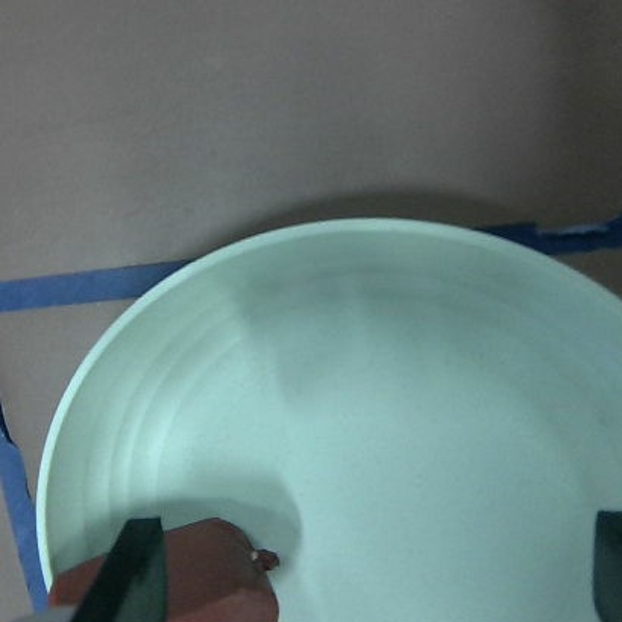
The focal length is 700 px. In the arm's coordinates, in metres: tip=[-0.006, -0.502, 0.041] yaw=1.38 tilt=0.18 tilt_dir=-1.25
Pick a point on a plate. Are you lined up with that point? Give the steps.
Plate: pixel (414, 404)
Where the gripper would land: (389, 441)
Gap right in the image ≈ 0.008 m
Gap up in the image ≈ 0.012 m
Image right, in the arm's axes = (cos(yaw), sin(yaw)) = (cos(1.38), sin(1.38)) = (0.190, 0.982)
Image up, in the arm's axes = (-sin(yaw), cos(yaw)) = (-0.982, 0.190)
Move = gap right × image right + gap up × image up = 0.008 × (0.190, 0.982) + 0.012 × (-0.982, 0.190) = (-0.010, 0.010) m
Target = tip + move = (-0.006, -0.502) + (-0.010, 0.010) = (-0.016, -0.492) m
Distance to move = √((-0.010)² + 0.010²) = 0.014 m
Lined up (within 0.02 m)? 0.014 < 0.02, so yes
